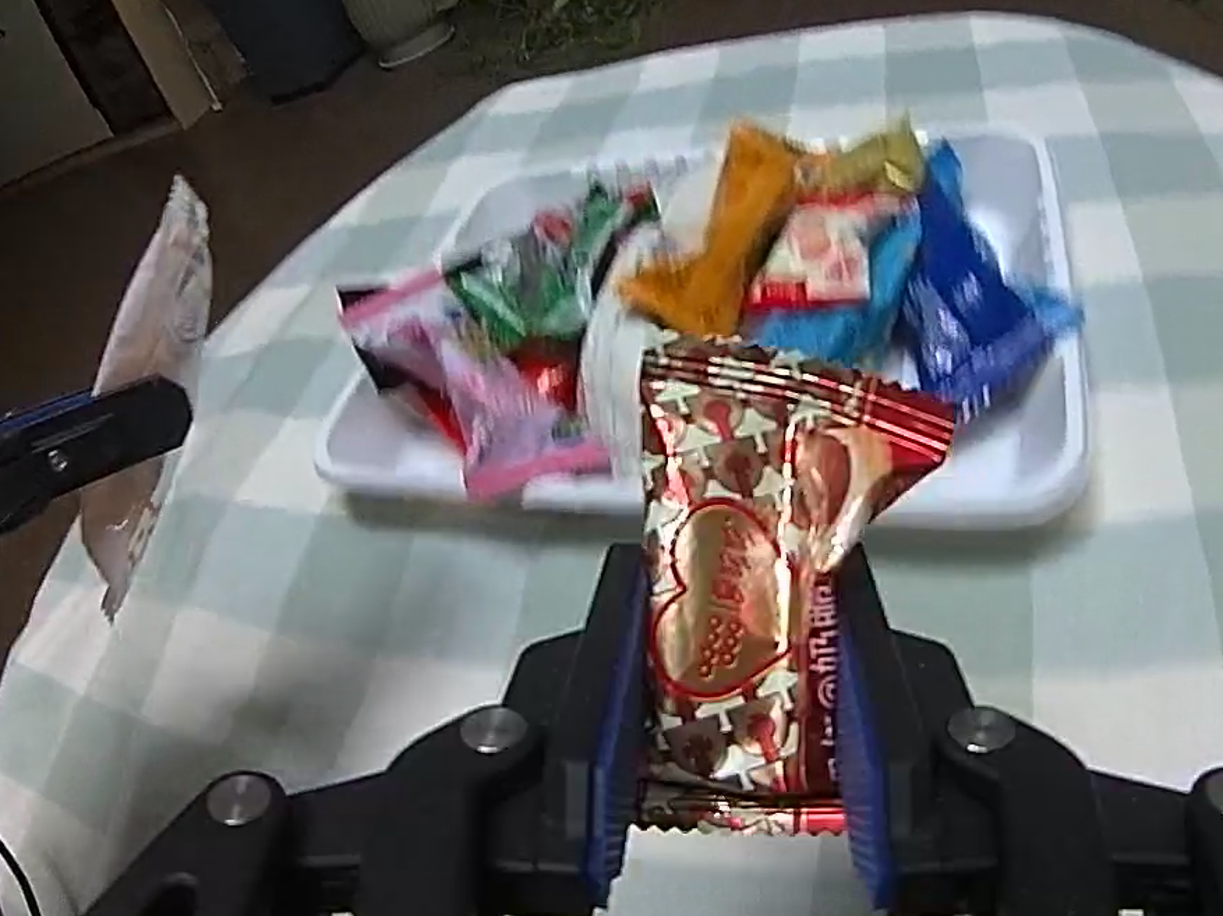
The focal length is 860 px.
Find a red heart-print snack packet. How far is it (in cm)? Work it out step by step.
Location: (773, 453)
Endpoints: (702, 785), (809, 359)
Span in pixels = sqrt((809 - 702)**2 + (785 - 359)**2) = 439 px
Actual span ~ 5.9 cm
Depth = focal length * actual span / span in pixels = 860 * 5.9 / 439 = 11.6 cm
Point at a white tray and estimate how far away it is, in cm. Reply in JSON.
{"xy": [409, 466], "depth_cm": 29.0}
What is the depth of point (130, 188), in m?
2.306
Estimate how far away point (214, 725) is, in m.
0.251
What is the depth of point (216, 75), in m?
2.524
